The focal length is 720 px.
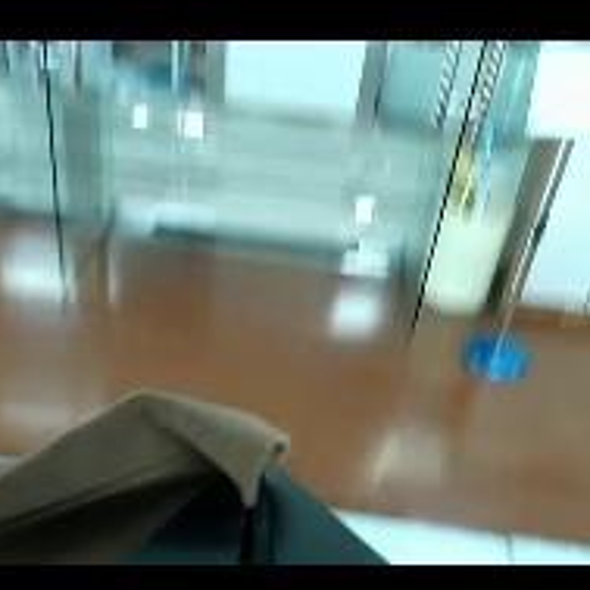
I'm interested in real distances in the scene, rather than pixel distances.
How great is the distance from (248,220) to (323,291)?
0.818ft

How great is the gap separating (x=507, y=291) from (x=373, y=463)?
0.606 metres

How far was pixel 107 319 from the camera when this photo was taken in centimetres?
125.3

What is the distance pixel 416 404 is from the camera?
116.2 centimetres

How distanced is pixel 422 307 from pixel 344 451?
456 mm

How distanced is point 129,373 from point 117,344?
0.266ft

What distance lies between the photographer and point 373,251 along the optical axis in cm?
154.5

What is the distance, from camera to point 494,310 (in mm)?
1432

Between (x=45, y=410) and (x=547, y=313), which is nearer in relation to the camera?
(x=45, y=410)

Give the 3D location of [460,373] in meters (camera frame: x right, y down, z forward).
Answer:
(0.284, 0.135, 1.249)

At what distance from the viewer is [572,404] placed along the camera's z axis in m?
1.213

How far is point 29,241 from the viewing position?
144.5 centimetres

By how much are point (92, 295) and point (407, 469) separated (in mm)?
660

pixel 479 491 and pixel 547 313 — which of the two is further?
pixel 547 313

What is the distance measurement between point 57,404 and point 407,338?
2.064 ft

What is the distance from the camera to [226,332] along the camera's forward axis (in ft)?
4.150

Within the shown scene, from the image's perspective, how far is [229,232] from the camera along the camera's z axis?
1554 millimetres

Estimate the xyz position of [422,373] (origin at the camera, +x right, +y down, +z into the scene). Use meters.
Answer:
(0.218, 0.134, 1.235)

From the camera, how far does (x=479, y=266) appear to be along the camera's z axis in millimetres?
1439

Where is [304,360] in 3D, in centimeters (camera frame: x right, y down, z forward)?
(1.6, 11.2, 122.3)
